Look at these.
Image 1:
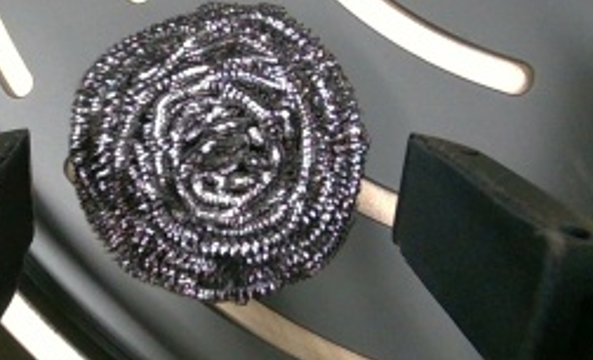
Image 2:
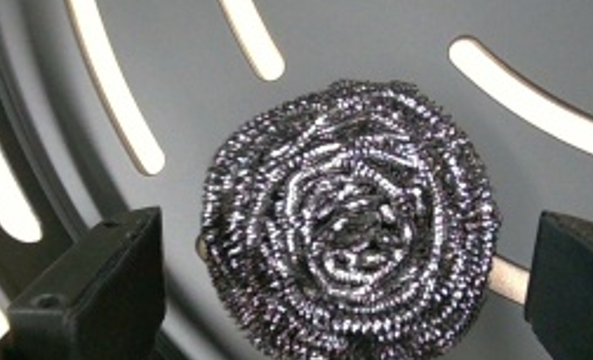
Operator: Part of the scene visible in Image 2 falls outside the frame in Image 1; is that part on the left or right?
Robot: left
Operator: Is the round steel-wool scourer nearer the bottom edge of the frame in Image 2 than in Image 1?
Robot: yes
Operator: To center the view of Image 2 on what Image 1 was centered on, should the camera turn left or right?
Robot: right
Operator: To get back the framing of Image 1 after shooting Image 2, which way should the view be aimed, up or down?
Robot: down
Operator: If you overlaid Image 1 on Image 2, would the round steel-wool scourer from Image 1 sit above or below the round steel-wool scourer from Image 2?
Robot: above
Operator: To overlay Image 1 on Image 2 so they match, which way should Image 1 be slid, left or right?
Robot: right
